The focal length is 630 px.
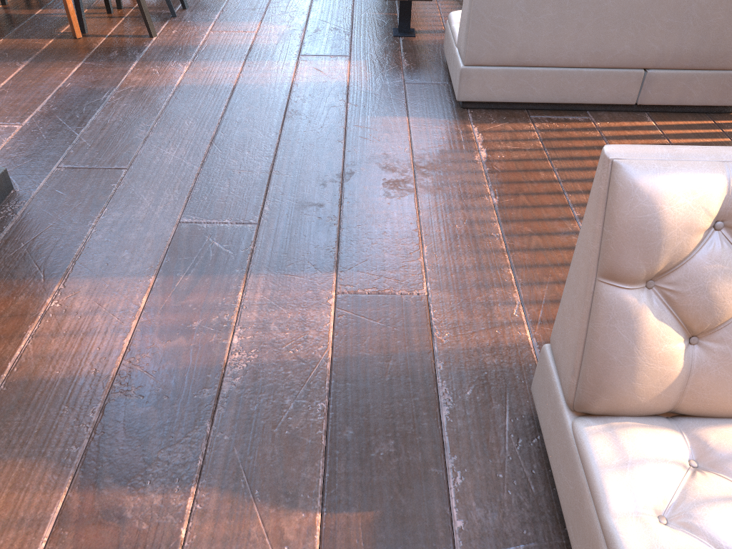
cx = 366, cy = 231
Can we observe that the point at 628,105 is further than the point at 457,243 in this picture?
Yes

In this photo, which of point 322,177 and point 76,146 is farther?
point 76,146

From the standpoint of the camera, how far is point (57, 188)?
2.70 m

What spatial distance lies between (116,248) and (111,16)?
2772 mm

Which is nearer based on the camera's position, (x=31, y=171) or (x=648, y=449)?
(x=648, y=449)

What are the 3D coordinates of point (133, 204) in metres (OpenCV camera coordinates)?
(-0.96, -0.11, 2.62)

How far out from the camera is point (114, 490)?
5.24 ft

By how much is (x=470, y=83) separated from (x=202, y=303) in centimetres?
187

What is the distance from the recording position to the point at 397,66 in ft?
12.6

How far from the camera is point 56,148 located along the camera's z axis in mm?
2974

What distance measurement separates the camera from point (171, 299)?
216 cm

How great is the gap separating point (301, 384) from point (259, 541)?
0.47m

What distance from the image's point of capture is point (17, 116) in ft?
10.6

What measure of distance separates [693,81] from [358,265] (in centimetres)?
216

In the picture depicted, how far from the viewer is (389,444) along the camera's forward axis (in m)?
1.72

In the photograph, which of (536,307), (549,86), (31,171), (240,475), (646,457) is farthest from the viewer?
(549,86)

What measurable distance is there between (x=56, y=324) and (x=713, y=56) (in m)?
3.21

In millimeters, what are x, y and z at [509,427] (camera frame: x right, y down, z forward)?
(401, 547, 1771)

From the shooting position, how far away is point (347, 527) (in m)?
1.53

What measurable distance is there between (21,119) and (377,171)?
1850mm

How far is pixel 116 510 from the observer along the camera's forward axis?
5.10ft

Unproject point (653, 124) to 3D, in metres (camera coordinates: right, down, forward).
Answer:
(1.49, -0.56, 3.28)

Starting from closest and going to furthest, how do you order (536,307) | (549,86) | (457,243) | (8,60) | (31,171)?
(536,307), (457,243), (31,171), (549,86), (8,60)
